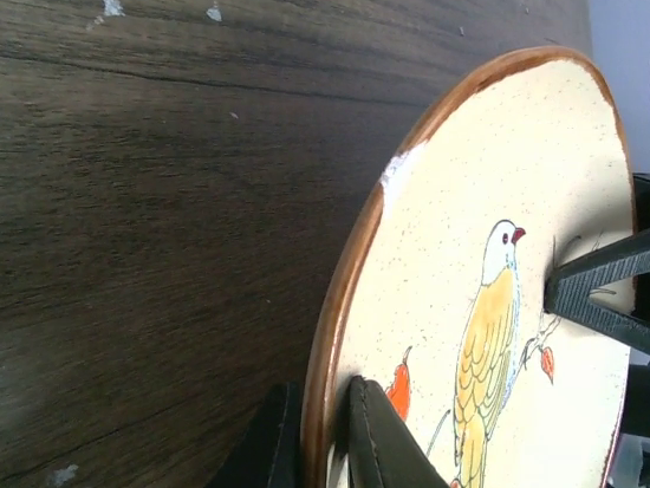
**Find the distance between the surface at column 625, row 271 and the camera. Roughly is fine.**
Somewhere near 0.17 meters.

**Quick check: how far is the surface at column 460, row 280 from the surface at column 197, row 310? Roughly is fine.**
I get 0.07 meters.

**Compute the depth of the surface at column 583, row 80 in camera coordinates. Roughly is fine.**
Roughly 0.13 meters.

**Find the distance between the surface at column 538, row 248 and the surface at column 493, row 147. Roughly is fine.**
I'd say 0.06 meters.

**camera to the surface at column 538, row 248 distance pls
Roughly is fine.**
The surface at column 538, row 248 sits about 0.16 meters away.

